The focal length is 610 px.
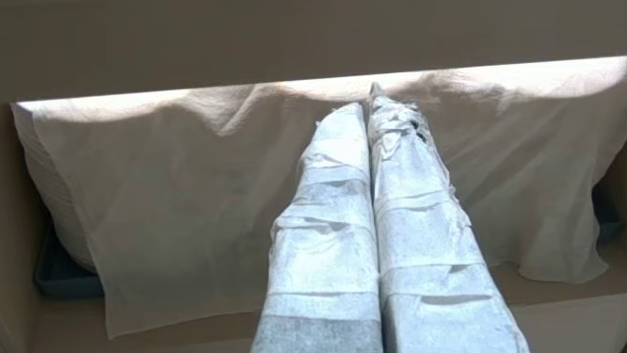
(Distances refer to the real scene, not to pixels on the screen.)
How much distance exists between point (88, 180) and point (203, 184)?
0.126 metres

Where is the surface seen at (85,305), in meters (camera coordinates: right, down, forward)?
(-0.296, 0.167, 0.792)

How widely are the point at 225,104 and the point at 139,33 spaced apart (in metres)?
0.214

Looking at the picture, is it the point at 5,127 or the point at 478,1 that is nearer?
the point at 478,1

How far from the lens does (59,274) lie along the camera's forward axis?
788mm

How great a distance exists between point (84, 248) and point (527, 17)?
0.581 metres

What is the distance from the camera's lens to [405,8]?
0.456 metres

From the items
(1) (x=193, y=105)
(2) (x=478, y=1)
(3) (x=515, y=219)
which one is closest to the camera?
(2) (x=478, y=1)

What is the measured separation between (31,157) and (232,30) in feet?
1.210

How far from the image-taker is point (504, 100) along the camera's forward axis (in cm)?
67.7

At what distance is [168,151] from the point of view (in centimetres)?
65.9

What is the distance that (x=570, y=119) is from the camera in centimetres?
69.7

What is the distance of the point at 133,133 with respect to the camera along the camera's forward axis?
0.639 metres

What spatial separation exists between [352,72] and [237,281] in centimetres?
38.8

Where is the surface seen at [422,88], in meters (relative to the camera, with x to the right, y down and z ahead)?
(0.119, -0.097, 0.663)

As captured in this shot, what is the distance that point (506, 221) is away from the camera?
786mm

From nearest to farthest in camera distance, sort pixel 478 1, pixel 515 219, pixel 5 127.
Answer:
pixel 478 1 < pixel 5 127 < pixel 515 219

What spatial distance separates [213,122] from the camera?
652mm

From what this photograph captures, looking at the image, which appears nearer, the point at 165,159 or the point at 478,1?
the point at 478,1

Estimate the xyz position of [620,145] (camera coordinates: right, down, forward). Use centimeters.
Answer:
(38.6, -3.9, 75.5)

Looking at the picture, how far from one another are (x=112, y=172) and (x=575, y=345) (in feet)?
2.229

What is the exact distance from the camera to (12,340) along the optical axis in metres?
0.705
